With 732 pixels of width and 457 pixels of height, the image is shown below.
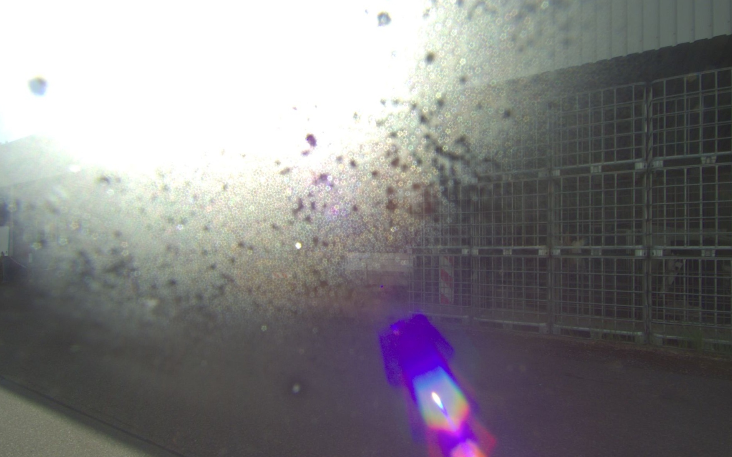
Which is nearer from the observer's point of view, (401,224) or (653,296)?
(653,296)

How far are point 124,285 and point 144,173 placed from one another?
10.2m

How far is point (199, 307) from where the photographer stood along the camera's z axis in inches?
365

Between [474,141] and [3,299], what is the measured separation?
12.4 m

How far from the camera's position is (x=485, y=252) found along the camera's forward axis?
713 cm

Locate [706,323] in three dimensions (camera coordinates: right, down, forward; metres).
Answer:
(4.99, 1.35, 6.08)

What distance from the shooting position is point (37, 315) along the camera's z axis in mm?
8267

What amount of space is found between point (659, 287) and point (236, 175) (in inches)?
749

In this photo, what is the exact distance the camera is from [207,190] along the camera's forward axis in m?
25.4

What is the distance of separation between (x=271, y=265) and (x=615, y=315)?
25.3 feet

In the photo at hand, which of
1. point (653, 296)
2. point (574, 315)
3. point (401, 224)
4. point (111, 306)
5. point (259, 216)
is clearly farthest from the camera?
point (401, 224)

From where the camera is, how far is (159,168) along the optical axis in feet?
67.6

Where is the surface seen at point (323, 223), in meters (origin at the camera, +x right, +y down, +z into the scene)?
(-1.61, -0.16, 15.27)

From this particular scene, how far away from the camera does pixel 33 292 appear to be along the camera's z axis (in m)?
12.2

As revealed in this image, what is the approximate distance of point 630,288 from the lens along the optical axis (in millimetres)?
6841

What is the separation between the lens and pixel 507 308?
7962 mm

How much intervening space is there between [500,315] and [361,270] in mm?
3628

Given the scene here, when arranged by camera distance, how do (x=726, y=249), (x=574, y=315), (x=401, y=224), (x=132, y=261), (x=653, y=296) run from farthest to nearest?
(x=401, y=224)
(x=132, y=261)
(x=574, y=315)
(x=653, y=296)
(x=726, y=249)

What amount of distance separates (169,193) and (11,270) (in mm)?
12015

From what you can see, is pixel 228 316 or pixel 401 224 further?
pixel 401 224

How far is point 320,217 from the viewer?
49.9 feet

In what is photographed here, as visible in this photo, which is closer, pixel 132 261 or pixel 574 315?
pixel 574 315

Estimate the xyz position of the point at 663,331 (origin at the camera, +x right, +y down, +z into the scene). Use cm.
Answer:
(428, 143, 596)
